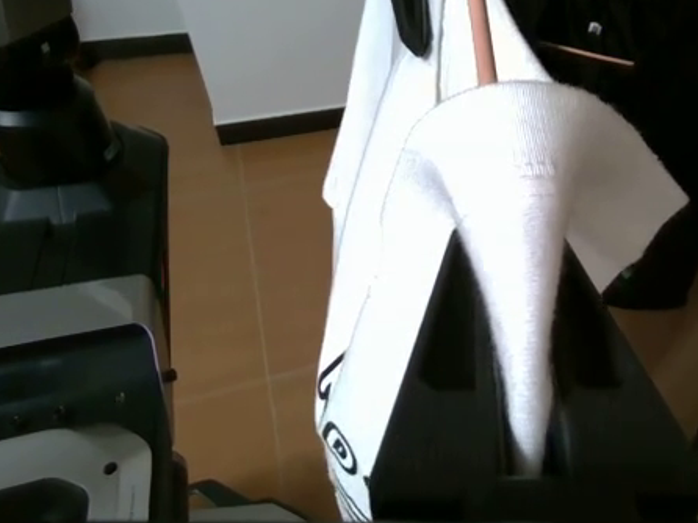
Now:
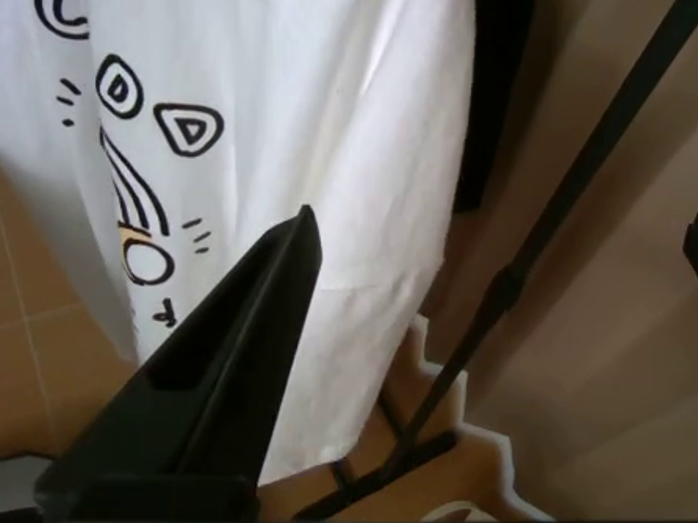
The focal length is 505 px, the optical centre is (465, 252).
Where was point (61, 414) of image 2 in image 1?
[289, 466]
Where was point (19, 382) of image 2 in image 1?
[262, 434]
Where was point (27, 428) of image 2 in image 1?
[265, 475]
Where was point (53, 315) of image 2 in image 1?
[288, 378]
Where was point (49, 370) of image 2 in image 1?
[282, 426]
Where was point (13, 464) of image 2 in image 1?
[262, 509]
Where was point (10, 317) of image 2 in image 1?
[258, 377]
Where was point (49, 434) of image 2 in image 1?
[280, 483]
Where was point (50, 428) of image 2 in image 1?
[281, 478]
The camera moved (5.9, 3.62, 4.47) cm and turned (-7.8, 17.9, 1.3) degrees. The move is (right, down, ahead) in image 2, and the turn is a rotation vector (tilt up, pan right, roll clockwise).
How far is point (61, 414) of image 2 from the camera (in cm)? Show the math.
In image 1: (289, 466)
Lens distortion: too large to triangulate
Estimated depth: about 94.3 cm
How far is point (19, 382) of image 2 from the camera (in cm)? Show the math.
In image 1: (262, 434)
Lens distortion: too large to triangulate
Estimated depth: about 94.5 cm
